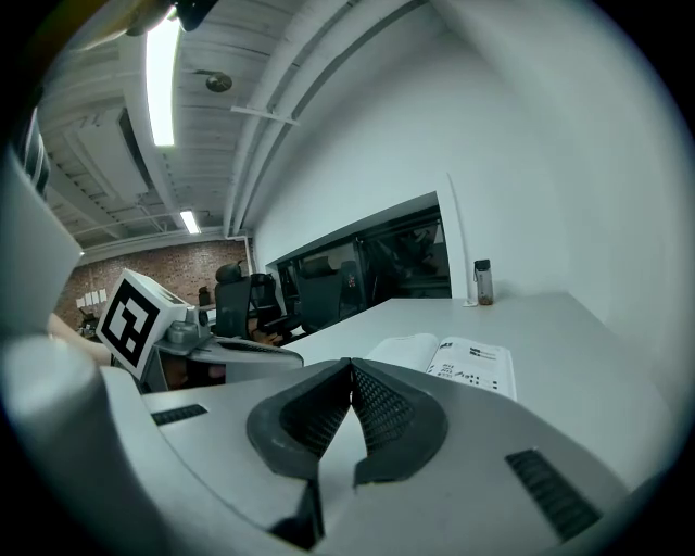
Say the depth of the book at [447, 364].

286 mm

Determine whether the point at [264, 175] is located at a distance greater than 4000 mm from the camera.

no

How far away does the point at [429, 264] sit from the point where this was shot?

1286 mm

Is the point at [363, 320] nearer than 1700 mm to the camera or not?

yes

Give the depth of the point at [371, 248] relative to the camera.

1669 mm

Please tell me the depth of the point at [229, 178] as seen from the camera.

1611 mm

Not the pixel distance, the real one: how far is the point at [429, 264] from the book at [447, 364]?

1137 mm

distance from the point at [237, 274] to the point at [363, 320]?

1011 mm

